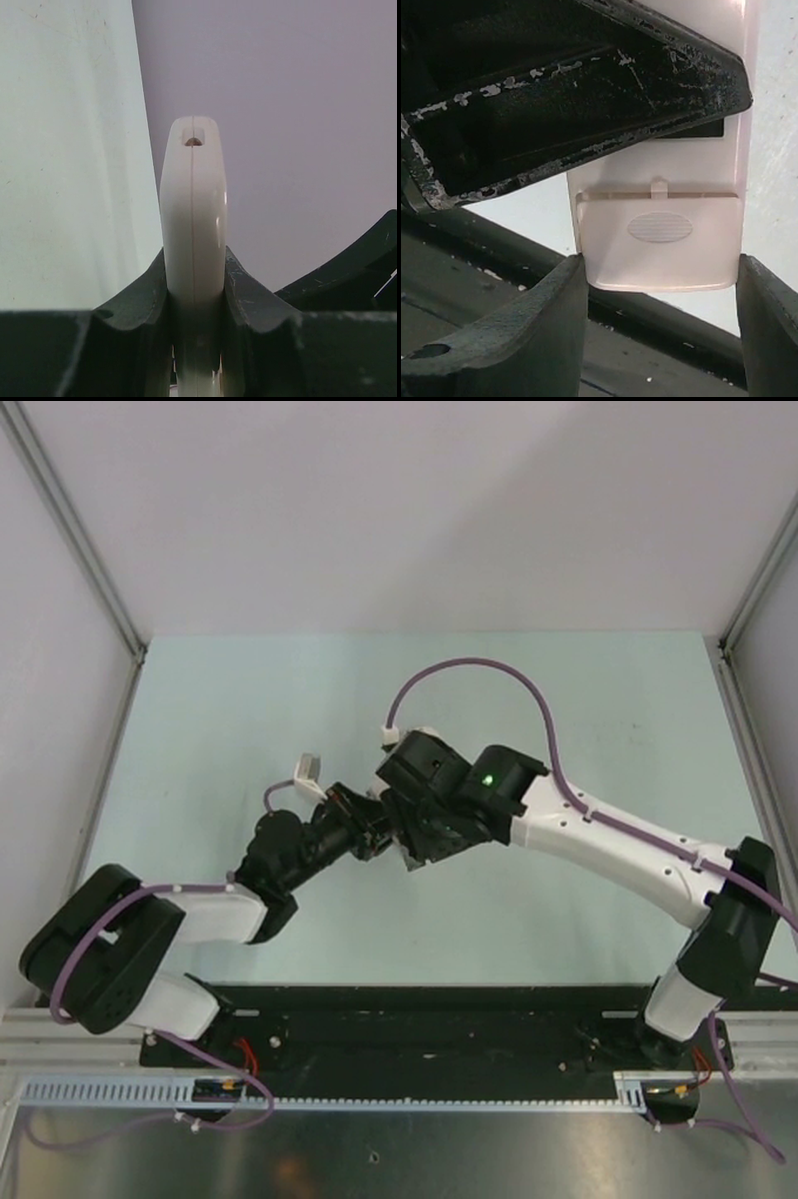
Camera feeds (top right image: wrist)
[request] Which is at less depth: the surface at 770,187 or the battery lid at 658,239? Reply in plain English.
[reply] The closer one is the battery lid at 658,239.
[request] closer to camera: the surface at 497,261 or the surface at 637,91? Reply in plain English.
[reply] The surface at 637,91, by the look of it.
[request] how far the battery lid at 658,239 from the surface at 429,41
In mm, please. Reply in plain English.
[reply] About 78 millimeters apart.
